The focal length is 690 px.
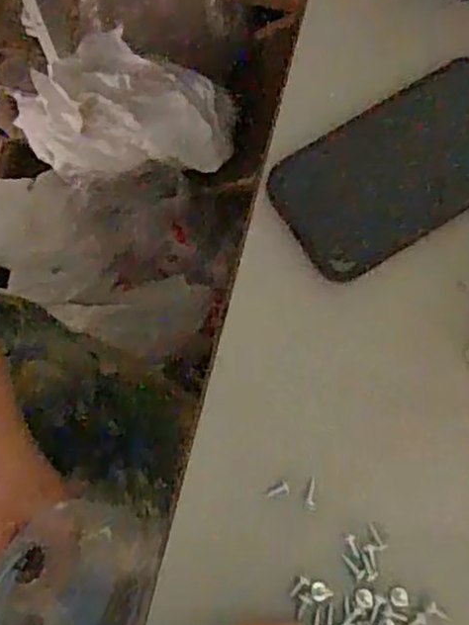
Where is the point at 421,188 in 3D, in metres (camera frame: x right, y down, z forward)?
(0.112, -0.076, 0.411)

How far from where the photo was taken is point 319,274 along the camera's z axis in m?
0.41

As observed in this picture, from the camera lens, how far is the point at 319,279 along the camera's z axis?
15.95 inches

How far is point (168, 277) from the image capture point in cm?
78.6

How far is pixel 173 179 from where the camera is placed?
0.78 meters

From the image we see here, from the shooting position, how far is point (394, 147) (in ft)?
1.35

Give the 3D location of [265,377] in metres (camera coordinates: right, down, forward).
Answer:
(0.017, 0.034, 0.394)

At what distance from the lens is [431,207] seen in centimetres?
41.1

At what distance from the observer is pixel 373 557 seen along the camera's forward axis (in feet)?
1.24

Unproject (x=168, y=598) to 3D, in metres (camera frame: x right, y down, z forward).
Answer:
(-0.034, 0.142, 0.371)

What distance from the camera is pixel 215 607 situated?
1.214 feet

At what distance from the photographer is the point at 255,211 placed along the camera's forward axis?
400 mm

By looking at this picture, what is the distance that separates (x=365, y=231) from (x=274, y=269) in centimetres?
5.9
